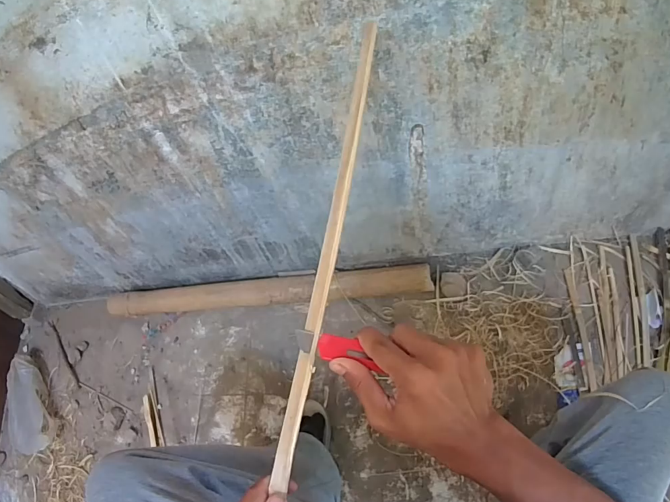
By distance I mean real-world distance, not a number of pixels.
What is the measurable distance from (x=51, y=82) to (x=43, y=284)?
75.0 centimetres

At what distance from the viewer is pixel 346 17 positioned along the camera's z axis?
0.492 m

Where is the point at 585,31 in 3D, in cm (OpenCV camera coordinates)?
(37.2, -33.3, 47.0)

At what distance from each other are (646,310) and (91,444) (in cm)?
139.5

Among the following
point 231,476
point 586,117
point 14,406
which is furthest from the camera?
point 14,406

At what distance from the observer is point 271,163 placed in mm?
718

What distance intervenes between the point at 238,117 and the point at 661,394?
667 millimetres

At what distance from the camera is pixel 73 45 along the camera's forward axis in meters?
0.470

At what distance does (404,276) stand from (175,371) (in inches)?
23.15

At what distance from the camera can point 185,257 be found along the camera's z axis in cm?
94.2

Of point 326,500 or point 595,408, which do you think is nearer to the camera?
point 595,408

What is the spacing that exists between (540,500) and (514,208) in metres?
0.666

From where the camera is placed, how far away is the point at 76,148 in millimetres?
636

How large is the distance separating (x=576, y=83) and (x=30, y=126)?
925 mm

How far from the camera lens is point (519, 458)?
27.1cm

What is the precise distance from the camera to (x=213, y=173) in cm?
72.8

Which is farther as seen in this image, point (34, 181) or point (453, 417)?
point (34, 181)

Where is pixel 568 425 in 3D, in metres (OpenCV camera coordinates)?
(0.257, 0.180, 0.367)

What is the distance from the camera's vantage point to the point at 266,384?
2.857ft

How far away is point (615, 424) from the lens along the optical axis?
0.299 m

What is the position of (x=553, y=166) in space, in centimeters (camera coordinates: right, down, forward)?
(41.6, -16.8, 70.5)

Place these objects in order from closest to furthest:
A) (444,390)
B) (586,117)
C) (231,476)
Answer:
(444,390)
(231,476)
(586,117)

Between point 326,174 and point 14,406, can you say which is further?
point 14,406
